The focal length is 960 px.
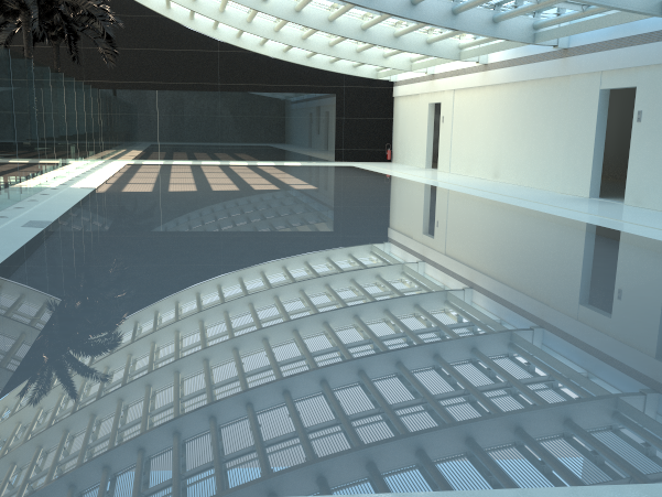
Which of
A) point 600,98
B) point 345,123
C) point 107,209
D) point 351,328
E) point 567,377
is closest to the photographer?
point 567,377

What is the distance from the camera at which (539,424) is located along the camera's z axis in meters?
4.95

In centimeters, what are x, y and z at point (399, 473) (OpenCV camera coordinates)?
(31, 99, 418)

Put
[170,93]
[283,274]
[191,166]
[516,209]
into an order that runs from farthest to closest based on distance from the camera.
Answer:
[170,93] > [191,166] > [516,209] > [283,274]

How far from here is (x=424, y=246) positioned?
12.7 m

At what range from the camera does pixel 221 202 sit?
64.1 ft

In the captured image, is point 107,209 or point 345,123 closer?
point 107,209

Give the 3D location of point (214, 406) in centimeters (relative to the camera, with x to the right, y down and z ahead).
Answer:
(-64, 85, 518)

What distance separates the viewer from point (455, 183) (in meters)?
26.8

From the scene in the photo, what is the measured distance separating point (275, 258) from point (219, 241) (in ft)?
5.73

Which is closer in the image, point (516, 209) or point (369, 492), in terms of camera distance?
point (369, 492)

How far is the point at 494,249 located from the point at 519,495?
874 cm

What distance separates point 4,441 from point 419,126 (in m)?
33.6

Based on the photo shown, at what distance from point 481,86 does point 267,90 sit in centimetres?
1325

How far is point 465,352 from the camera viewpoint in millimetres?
6621

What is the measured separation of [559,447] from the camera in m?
4.58

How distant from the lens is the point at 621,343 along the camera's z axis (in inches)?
276

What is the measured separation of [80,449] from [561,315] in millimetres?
4771

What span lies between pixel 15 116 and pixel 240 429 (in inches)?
587

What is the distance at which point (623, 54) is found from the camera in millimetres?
20387

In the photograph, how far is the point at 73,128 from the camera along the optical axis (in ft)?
92.8

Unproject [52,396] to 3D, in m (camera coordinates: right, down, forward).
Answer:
(-1.57, 0.82, 5.32)

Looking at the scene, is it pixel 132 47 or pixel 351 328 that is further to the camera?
pixel 132 47
